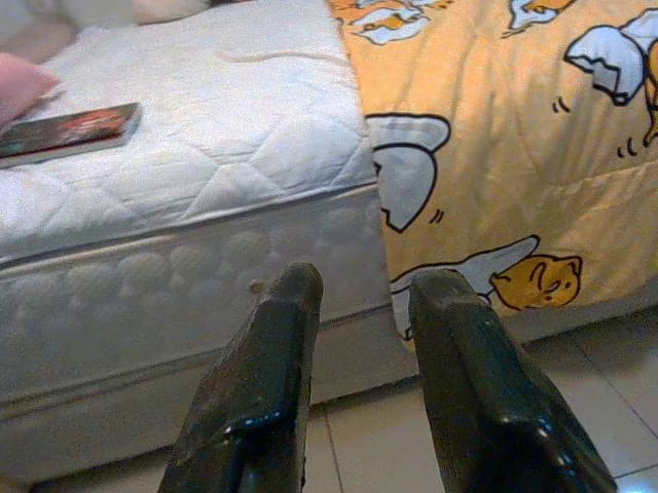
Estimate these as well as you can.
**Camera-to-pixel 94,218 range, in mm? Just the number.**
526

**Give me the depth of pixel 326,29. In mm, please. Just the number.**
763

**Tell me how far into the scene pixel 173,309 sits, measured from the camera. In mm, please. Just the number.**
585

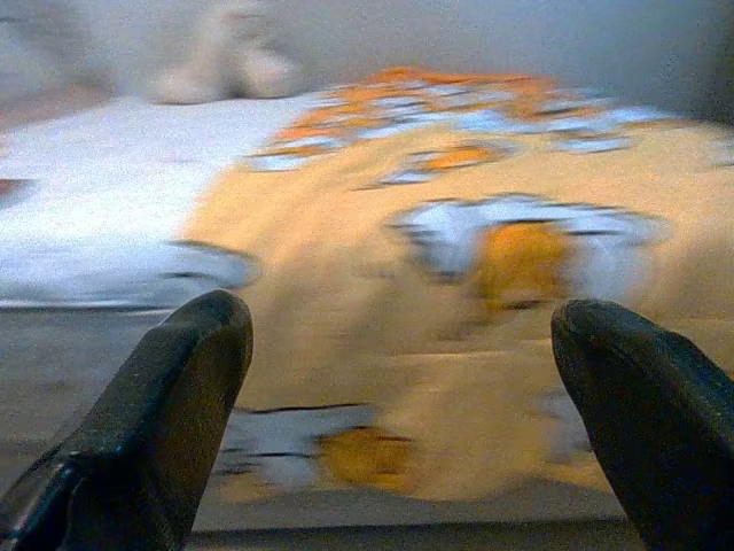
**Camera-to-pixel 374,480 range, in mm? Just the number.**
612

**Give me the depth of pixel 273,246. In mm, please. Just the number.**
549

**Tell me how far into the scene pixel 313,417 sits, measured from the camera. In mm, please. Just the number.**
587

